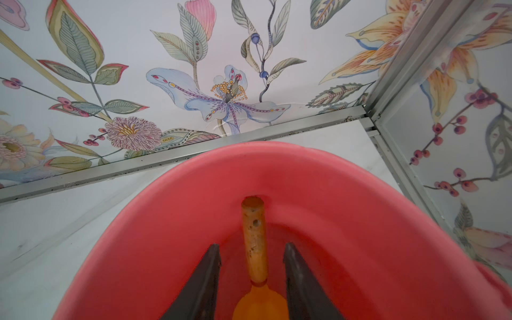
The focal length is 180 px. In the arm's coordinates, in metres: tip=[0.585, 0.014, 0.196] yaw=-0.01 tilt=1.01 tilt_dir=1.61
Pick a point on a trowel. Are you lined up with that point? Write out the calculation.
Trowel: pixel (254, 238)
Spot straight below the gripper: (258, 261)
Error right in the picture ≈ -0.003 m
Error up in the picture ≈ 0.017 m
Picture right, in the arm's axes = (cos(yaw), sin(yaw)) = (cos(-0.01), sin(-0.01)) = (1.000, -0.010)
Picture up, in the arm's axes = (-sin(yaw), cos(yaw)) = (0.010, 1.000)
Move = error right × picture right + error up × picture up = -0.003 × (1.000, -0.010) + 0.017 × (0.010, 1.000) = (-0.003, 0.017) m
Goal = tip + move = (0.585, 0.014) + (-0.003, 0.017) = (0.582, 0.031) m
Length of the move = √((-0.003)² + 0.017²) = 0.017 m
Lined up (within 0.02 m)? 0.017 < 0.02, so yes
